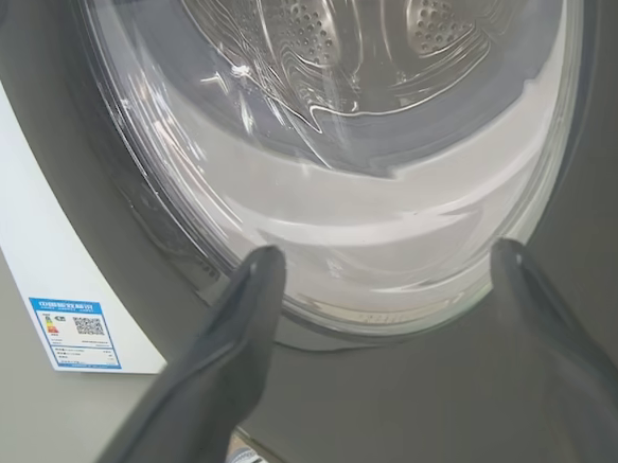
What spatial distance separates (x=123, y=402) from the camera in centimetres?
60.4

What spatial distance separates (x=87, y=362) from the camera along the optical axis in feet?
1.955

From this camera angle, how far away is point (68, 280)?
517 millimetres

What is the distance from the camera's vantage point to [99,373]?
633 millimetres
